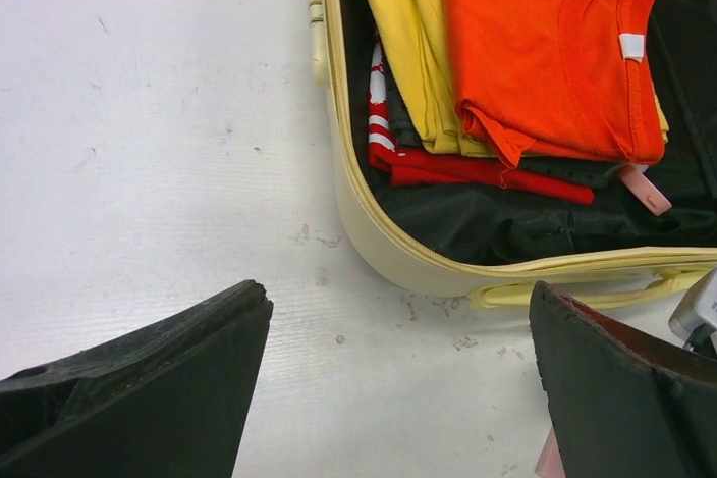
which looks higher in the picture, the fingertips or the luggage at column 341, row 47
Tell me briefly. In the picture, the luggage at column 341, row 47 appears higher than the fingertips.
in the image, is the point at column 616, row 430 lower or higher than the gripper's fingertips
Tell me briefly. In the image, the point at column 616, row 430 appears lower than the gripper's fingertips.
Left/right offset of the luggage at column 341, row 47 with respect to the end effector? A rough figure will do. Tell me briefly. Best guess: 40 mm left.
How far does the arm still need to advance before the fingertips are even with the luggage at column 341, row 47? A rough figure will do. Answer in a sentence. I'd say 186 mm.
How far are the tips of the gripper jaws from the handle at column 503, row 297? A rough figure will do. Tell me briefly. About 155 mm.
